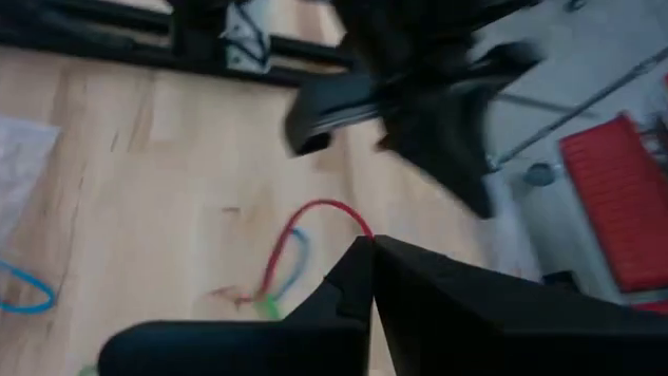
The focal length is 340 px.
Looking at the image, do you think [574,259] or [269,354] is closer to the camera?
[269,354]

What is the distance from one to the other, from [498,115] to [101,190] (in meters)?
1.967

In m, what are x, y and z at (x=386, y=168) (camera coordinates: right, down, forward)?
(0.071, -0.026, 0.459)

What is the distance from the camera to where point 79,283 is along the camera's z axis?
282mm

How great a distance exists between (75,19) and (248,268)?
1.084ft

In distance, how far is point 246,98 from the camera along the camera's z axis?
16.71 inches

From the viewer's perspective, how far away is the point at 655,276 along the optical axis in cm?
96.9

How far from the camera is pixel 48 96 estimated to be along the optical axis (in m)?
0.338

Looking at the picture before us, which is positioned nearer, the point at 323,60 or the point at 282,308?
the point at 282,308

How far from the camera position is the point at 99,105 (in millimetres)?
354

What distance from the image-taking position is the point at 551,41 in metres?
2.571

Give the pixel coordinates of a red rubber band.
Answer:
[278, 247]

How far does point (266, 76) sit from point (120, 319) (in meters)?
0.308

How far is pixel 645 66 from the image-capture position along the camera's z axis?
962 millimetres

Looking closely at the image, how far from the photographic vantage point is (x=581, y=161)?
3.829ft

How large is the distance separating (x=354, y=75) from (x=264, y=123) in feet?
0.879

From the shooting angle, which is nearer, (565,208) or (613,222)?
(613,222)

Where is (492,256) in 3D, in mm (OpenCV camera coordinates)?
(212, 91, 452)
